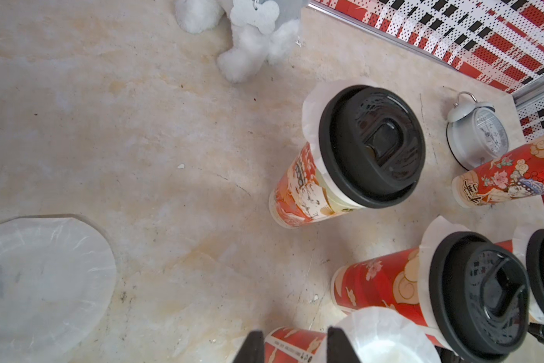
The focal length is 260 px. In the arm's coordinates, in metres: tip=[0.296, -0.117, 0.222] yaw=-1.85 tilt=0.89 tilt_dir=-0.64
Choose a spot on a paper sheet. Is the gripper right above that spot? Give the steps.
Paper sheet: at (23, 289)
Spot straight below the gripper: (214, 311)
Gap right in the image ≈ -0.162 m
Gap up in the image ≈ 0.020 m
Image right, in the arm's axes = (cos(yaw), sin(yaw)) = (cos(-1.85), sin(-1.85)) = (-0.276, -0.961)
Image up, in the arm's axes = (-sin(yaw), cos(yaw)) = (0.961, -0.276)
Move = gap right × image right + gap up × image up = -0.162 × (-0.276, -0.961) + 0.020 × (0.961, -0.276) = (0.064, 0.150) m
New position = tip + move = (0.296, -0.117) + (0.064, 0.150) = (0.360, 0.033) m
Length of the move = √(0.064² + 0.150²) = 0.163 m
Lined up (within 0.02 m)? 0.163 ≥ 0.02, so no
